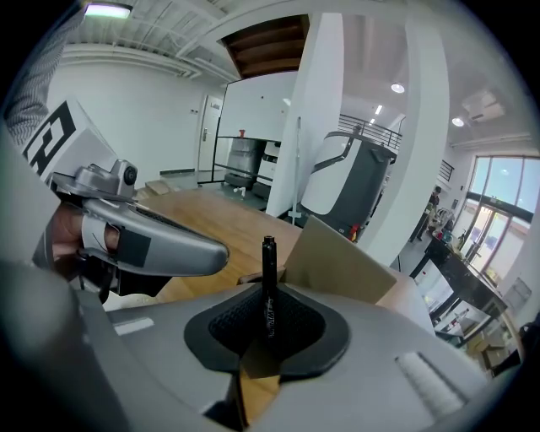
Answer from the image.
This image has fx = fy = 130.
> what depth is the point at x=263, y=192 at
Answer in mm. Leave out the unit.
1864
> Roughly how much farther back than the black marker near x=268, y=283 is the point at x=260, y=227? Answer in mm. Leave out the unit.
280
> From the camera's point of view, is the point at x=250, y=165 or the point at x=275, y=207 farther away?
point at x=250, y=165
